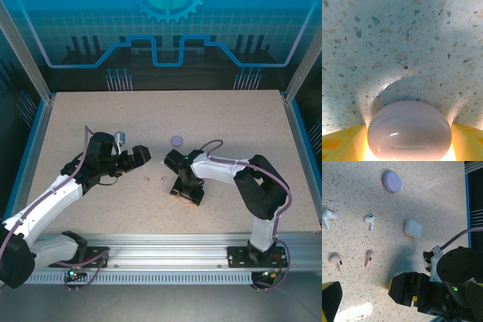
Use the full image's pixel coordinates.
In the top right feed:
Q: Is the fingertip distance to the pink charging case near column 409, row 131 shorter than 1.3 cm? Return JSON.
A: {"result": false}
